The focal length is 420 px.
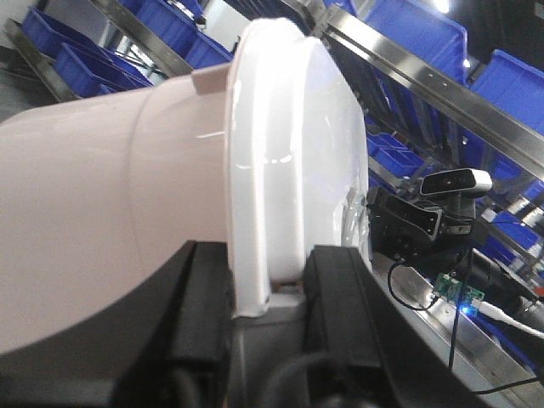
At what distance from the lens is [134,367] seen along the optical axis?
0.200ft

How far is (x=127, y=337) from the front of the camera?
0.07 metres

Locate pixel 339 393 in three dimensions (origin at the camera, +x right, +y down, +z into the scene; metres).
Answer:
(0.014, 0.036, 0.074)

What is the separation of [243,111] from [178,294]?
0.150ft

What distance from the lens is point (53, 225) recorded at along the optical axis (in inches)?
5.92

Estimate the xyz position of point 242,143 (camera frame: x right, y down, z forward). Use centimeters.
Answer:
(-0.4, -1.1, 10.2)

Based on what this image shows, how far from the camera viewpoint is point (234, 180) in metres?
0.10

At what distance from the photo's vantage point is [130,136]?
5.64 inches

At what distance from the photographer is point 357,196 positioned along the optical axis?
172 mm

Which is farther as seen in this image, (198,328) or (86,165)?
(86,165)

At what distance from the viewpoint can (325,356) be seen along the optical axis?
0.248 feet

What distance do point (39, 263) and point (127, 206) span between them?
4.5 cm

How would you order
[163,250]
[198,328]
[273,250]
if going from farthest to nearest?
[163,250] > [273,250] > [198,328]

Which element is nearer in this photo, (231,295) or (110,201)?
(231,295)

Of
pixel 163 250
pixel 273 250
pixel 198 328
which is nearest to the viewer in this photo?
pixel 198 328

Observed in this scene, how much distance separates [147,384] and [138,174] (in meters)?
0.08

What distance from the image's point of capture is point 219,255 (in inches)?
4.01

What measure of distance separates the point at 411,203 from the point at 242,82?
1.297ft

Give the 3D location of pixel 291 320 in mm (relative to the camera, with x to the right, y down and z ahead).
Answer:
(7, 31, 98)

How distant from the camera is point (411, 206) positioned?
17.77 inches

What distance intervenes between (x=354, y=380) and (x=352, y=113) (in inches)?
4.86
